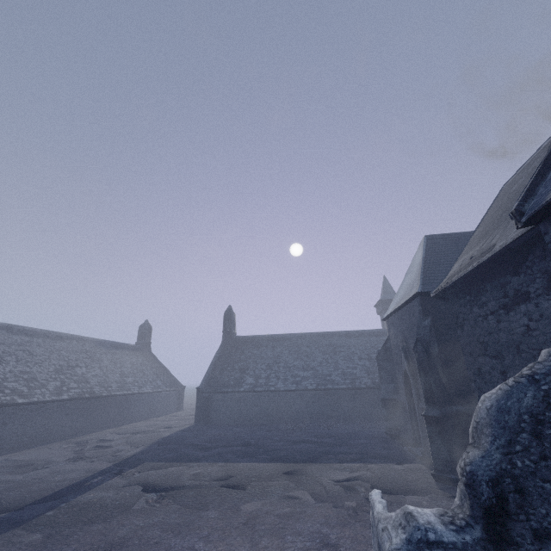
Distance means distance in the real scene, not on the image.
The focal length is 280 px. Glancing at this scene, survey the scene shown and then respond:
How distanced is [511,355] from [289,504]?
838 centimetres

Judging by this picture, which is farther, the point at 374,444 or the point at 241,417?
the point at 241,417

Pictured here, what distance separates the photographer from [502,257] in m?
8.12

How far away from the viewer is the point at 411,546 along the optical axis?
3.65 metres

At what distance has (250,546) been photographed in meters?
6.91

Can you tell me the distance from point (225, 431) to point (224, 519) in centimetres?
1514

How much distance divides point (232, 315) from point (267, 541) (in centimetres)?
2924

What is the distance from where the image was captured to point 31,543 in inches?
289

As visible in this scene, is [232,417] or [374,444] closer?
[374,444]

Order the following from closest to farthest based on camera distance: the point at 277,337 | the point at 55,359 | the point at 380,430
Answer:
the point at 380,430 → the point at 55,359 → the point at 277,337

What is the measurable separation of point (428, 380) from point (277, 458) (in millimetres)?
8610

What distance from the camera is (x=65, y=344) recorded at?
91.9ft

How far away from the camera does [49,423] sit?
20406 millimetres

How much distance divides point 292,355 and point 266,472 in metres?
18.6

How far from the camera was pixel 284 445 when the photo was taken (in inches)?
672

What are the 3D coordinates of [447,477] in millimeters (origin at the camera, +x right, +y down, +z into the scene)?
(6322, 7431, 10141)

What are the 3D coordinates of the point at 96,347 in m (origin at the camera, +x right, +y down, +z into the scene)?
(-20.83, 8.38, 32.12)

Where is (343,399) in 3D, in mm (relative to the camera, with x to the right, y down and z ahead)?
(6331, 11508, 25484)

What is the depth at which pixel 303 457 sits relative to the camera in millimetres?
14391

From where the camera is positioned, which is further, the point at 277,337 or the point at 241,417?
the point at 277,337

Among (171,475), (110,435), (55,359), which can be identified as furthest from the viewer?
(55,359)

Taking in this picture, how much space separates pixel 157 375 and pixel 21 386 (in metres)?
19.2

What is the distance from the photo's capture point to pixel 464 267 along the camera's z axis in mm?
9508
